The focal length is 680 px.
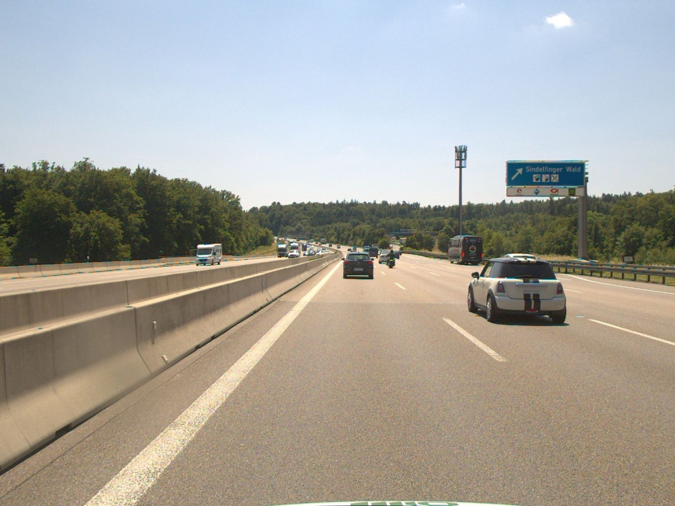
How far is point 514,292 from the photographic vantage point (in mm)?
13599

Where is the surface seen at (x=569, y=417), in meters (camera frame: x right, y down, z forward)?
(2.20, 1.49, 6.39)

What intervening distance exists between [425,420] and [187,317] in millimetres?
5269

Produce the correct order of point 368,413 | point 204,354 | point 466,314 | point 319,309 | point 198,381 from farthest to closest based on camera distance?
point 319,309 → point 466,314 → point 204,354 → point 198,381 → point 368,413

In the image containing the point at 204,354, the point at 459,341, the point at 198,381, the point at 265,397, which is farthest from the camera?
the point at 459,341

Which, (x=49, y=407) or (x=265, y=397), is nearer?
(x=49, y=407)

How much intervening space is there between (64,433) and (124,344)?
196cm

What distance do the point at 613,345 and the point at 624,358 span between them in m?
1.47

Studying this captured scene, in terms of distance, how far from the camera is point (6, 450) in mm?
4790

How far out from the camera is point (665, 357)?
10027mm

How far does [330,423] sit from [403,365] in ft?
10.7

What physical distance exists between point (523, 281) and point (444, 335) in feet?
7.35

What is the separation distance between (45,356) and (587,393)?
5513 millimetres

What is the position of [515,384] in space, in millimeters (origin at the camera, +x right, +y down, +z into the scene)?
(2086, 1474, 7903)

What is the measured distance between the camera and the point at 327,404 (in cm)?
697

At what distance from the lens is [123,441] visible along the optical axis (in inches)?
220

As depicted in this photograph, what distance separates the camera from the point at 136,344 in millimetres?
8044

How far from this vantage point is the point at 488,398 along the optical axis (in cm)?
725

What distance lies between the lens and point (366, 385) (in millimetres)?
7869

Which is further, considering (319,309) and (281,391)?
(319,309)

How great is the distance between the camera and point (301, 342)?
1161cm

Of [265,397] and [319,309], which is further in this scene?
[319,309]

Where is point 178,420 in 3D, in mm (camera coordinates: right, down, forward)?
(-1447, 1455, 6294)
